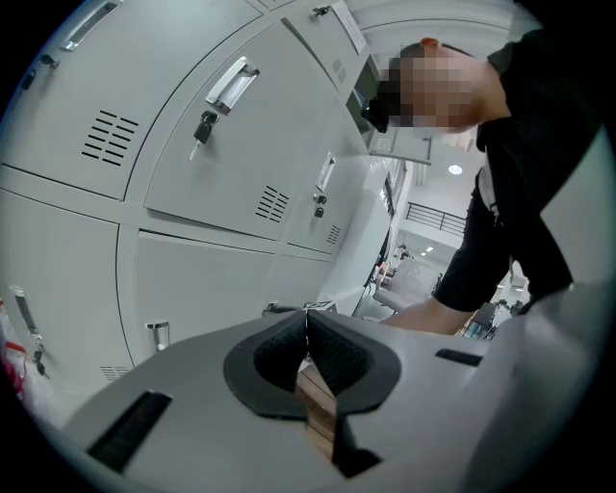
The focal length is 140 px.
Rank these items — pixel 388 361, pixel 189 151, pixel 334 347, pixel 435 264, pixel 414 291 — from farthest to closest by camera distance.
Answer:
pixel 435 264
pixel 414 291
pixel 189 151
pixel 334 347
pixel 388 361

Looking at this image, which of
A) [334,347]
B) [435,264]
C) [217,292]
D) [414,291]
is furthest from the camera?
[435,264]

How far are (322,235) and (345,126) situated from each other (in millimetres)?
353

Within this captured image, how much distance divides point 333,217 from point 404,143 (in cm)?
44.5

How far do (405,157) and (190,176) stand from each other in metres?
0.663

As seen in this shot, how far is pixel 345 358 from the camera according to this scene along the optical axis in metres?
0.068

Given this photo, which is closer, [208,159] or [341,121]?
[208,159]

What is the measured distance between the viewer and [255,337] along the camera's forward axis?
0.225 ft

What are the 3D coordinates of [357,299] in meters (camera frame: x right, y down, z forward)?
(0.341, 0.385, 0.925)

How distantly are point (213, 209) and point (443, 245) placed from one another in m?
7.036

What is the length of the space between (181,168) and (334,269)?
592mm

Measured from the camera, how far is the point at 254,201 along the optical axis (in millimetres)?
257

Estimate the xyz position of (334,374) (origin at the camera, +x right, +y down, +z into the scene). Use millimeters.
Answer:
(17, 83, 73)

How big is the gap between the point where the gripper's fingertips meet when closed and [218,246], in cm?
20.6

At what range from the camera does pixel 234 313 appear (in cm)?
29.8

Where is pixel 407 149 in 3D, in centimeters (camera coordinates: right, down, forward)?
(39.9, -37.4, 45.2)

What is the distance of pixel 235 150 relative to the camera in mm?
196

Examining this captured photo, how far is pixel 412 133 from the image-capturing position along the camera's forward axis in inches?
17.55

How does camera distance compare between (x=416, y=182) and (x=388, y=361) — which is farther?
(x=416, y=182)

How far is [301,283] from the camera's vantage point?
477 mm

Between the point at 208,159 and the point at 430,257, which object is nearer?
the point at 208,159

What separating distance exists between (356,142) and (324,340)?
1.886 ft

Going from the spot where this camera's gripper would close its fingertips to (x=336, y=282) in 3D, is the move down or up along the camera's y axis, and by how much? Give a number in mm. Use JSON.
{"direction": "down", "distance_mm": 117}

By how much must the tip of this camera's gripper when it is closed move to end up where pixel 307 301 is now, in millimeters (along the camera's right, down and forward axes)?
(-8, 181, 448)

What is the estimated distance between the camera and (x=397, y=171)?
3.927 meters

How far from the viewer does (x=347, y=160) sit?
0.435m

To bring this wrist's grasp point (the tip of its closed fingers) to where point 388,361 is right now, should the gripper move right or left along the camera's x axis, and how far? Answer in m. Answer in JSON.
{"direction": "right", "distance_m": 0.027}
